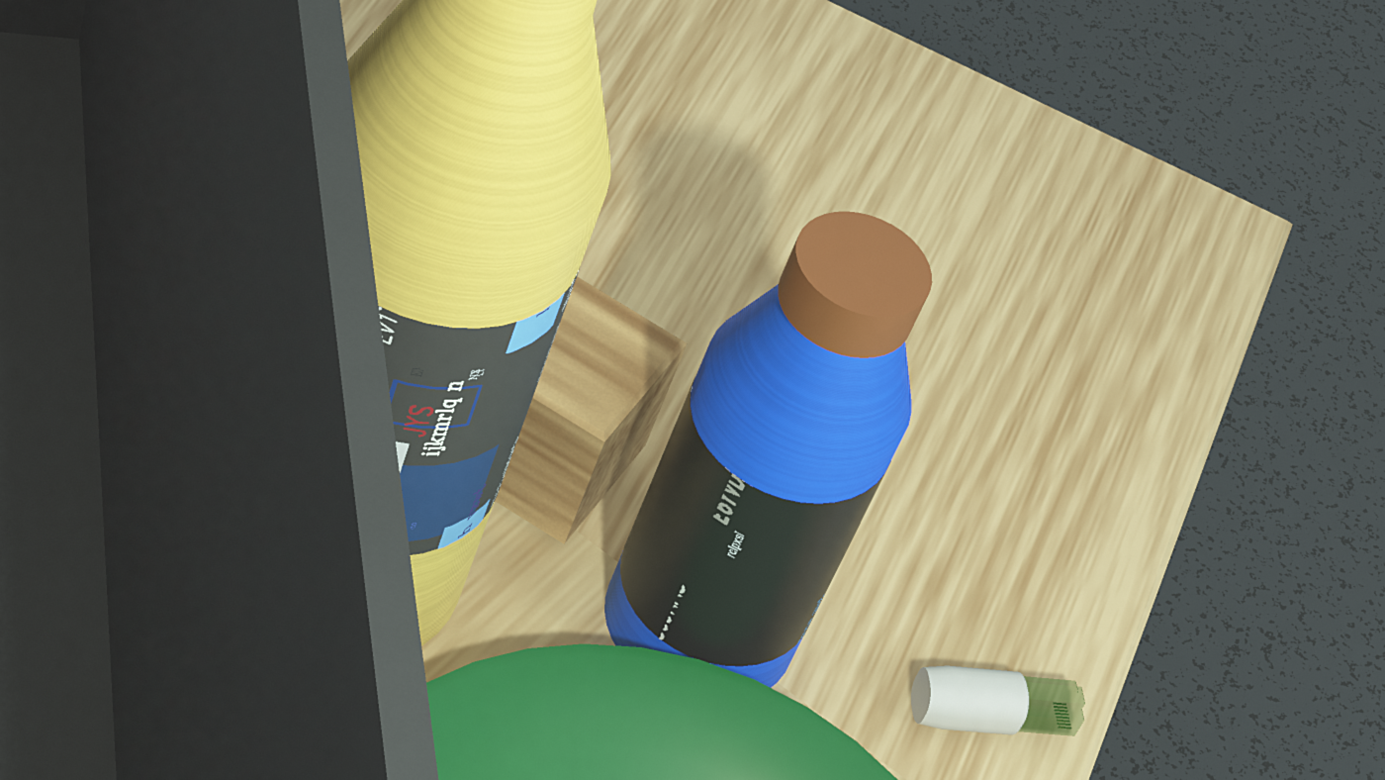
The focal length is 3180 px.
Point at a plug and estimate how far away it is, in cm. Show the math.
Position in the image: (995, 702)
Opposite edges: (911, 694), (1081, 708)
Size in pixels = sqrt((1081 - 911)**2 + (708 - 694)**2) = 171 px
True size ~ 4.1 cm
Distance = focal length * true size / size in pixels = 3180 * 4.1 / 171 = 76.2 cm
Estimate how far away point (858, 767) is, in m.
0.716
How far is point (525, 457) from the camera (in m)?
0.746
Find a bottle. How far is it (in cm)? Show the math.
Position in the image: (776, 454)
Opposite edges: (684, 404), (876, 487)
Size in pixels = sqrt((876 - 684)**2 + (487 - 404)**2) = 209 px
True size ~ 4.6 cm
Distance = focal length * true size / size in pixels = 3180 * 4.6 / 209 = 70.0 cm
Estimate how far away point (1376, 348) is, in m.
2.076
